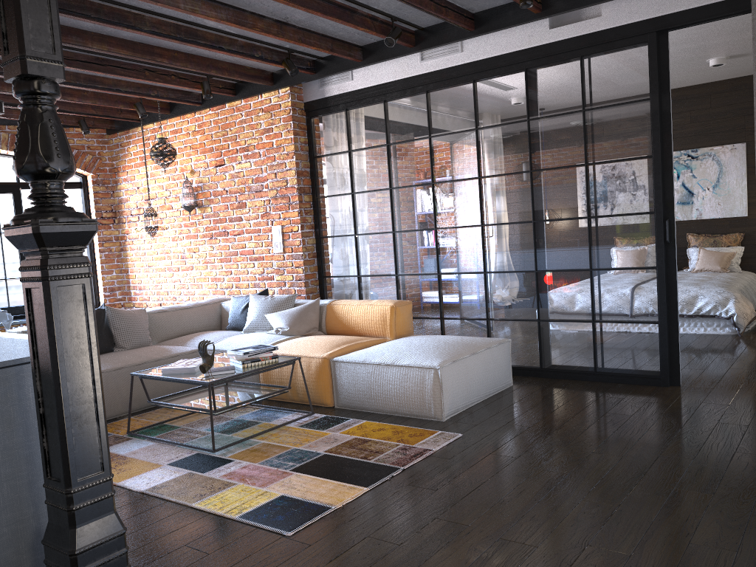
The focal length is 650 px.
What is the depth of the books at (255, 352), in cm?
418.8
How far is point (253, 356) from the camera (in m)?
4.197
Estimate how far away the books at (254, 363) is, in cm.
419.0
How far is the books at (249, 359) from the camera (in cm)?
418.9
